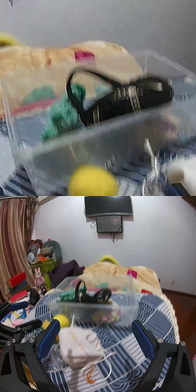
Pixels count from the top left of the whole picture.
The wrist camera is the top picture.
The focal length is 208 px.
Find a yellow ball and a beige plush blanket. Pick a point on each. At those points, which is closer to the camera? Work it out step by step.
Yellow ball: pixel (93, 184), depth ≈ 17.8 cm
Beige plush blanket: pixel (51, 68), depth ≈ 29.7 cm
Depths: 17.8 < 29.7
Closer to the camera: yellow ball
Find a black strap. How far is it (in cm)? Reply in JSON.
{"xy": [129, 99], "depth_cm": 20.5}
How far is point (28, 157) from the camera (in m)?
0.166
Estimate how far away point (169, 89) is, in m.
0.212
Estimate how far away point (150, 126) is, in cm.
21.2
